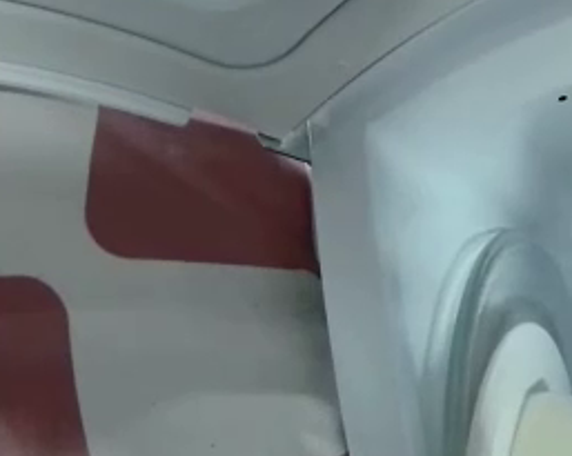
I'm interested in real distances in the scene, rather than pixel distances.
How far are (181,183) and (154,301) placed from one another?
0.133 feet

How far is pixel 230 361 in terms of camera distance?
11.3cm

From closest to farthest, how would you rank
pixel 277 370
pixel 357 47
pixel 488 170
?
1. pixel 357 47
2. pixel 277 370
3. pixel 488 170

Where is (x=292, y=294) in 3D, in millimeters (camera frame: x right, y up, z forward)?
(2, -25, 134)

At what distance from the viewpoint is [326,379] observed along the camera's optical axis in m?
0.124

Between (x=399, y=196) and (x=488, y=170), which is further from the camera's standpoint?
(x=488, y=170)

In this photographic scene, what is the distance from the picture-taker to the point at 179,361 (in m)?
0.107

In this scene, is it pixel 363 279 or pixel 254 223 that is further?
pixel 254 223

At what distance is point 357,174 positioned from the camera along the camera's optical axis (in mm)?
110

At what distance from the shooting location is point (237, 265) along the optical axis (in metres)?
0.129

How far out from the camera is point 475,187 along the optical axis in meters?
0.142

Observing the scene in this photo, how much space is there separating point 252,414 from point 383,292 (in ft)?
0.204

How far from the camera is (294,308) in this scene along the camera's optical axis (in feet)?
0.433

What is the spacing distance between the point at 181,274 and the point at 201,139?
4.9cm

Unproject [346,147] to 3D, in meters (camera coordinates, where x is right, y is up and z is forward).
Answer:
(0.018, 0.026, 0.116)

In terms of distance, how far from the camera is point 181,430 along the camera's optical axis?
9.8 cm

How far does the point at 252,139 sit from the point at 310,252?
50 millimetres

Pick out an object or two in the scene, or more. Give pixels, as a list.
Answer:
- plate [479,381]
